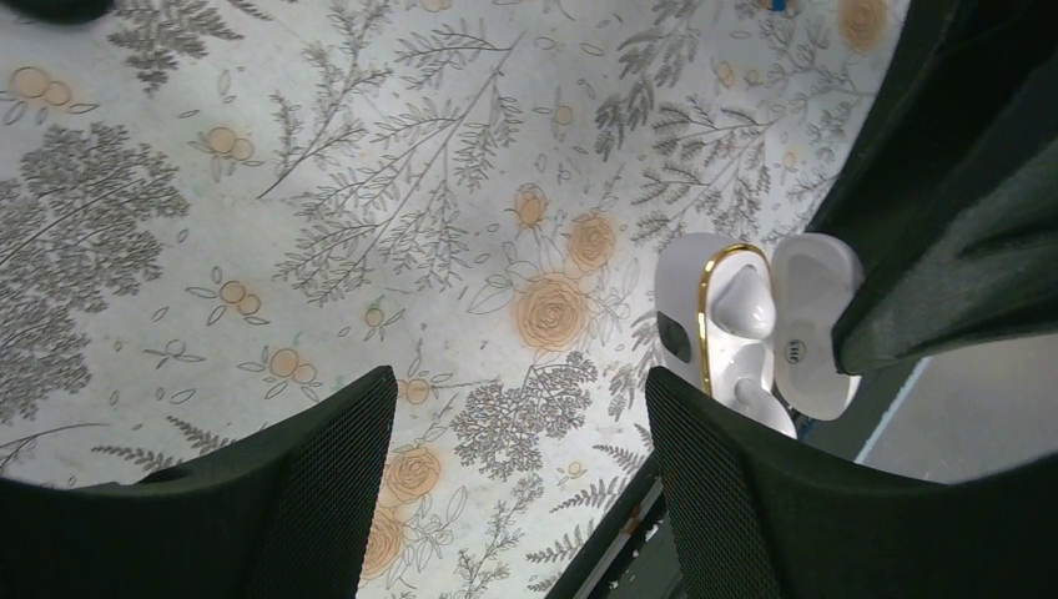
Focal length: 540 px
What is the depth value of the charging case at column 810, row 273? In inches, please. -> 5.2 in
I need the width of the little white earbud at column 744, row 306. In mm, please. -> 15 mm
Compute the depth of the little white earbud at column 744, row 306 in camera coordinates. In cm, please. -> 13.0 cm
